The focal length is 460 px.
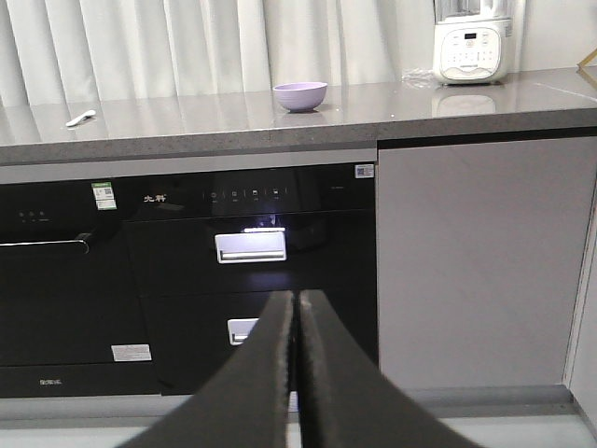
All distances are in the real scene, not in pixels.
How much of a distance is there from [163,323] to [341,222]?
0.523 meters

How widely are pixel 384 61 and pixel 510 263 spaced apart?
0.769m

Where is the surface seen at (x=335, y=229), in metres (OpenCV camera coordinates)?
(0.088, 0.043, 1.056)

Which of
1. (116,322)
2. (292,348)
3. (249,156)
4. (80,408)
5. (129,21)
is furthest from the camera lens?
(129,21)

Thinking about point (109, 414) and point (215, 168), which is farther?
point (109, 414)

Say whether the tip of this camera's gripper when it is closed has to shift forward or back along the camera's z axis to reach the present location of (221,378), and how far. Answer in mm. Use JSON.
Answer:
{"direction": "back", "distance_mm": 43}

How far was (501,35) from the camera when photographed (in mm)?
1194

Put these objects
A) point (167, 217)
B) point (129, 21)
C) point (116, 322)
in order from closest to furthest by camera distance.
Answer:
point (167, 217)
point (116, 322)
point (129, 21)

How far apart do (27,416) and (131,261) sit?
24.97 inches

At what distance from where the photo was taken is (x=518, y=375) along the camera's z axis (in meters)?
1.189

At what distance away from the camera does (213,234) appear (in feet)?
3.524

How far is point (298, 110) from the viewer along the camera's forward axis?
3.597 feet

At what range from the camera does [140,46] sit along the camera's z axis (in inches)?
59.58

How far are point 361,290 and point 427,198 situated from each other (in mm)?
275

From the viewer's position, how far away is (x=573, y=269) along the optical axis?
1.056 meters

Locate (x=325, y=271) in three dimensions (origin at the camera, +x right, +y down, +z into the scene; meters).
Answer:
(0.067, 0.144, 1.100)

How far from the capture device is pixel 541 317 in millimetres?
1115

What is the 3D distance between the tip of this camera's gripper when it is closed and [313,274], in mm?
992

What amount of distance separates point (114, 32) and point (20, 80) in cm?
38.4

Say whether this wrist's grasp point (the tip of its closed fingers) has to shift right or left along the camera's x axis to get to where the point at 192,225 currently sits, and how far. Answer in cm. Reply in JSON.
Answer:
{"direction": "left", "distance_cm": 23.9}

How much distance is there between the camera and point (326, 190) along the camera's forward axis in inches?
40.20

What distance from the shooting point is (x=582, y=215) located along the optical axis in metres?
1.003

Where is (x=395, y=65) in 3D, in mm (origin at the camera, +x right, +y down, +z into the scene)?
(320, -471, 1514)

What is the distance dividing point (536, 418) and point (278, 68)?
4.150ft

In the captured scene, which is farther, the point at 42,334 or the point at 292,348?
the point at 42,334

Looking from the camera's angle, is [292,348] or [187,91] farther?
[187,91]

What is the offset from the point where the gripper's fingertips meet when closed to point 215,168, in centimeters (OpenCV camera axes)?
(-17.6, -12.1, 89.0)
